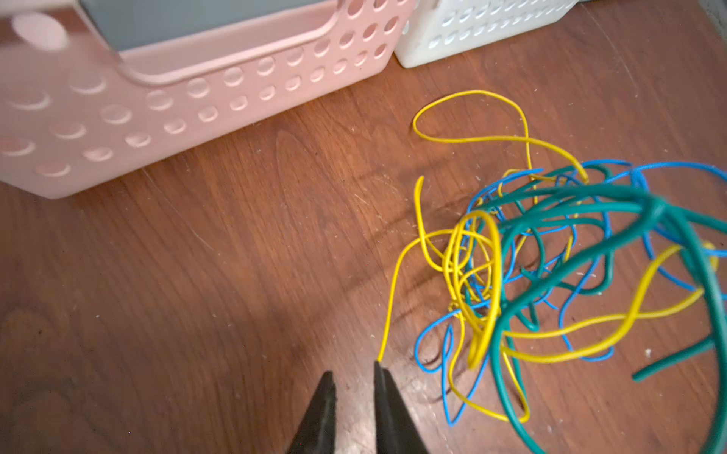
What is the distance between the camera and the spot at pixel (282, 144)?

14.8 centimetres.

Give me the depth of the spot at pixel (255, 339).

12.4 centimetres.

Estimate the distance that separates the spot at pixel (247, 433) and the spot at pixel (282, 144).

13.7 centimetres.

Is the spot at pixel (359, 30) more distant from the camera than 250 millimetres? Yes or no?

No.

